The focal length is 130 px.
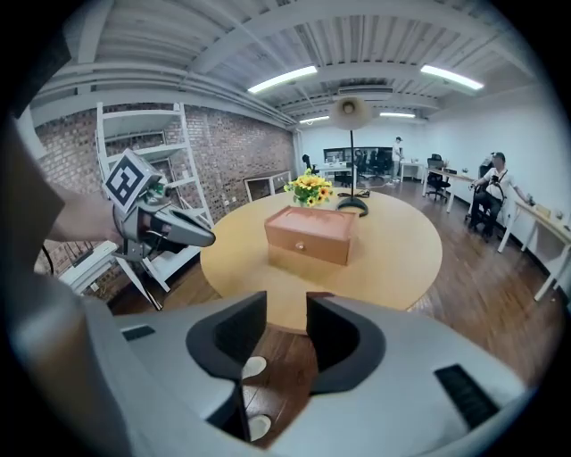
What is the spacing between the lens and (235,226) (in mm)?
546

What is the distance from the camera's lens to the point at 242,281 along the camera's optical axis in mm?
276

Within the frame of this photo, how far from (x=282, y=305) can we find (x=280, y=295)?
0.84 inches

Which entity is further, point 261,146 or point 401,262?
point 261,146

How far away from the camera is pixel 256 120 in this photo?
9.776ft

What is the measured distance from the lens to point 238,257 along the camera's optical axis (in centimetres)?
35.5

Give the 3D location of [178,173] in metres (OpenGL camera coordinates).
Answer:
(-1.576, 0.782, -1.582)

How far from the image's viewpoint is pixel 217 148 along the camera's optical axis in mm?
2184

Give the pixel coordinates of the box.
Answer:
(310, 235)

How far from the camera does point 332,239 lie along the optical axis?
0.900 ft

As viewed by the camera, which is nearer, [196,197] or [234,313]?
[234,313]

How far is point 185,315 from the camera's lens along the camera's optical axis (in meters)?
0.058

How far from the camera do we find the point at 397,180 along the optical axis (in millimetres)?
3687

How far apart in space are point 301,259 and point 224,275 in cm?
19.1

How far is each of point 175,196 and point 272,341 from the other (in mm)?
2136

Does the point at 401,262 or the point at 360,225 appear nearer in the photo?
the point at 401,262

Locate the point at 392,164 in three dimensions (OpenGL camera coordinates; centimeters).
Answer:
(352.1, 209.0, -359.5)

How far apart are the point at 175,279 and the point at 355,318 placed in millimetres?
1881
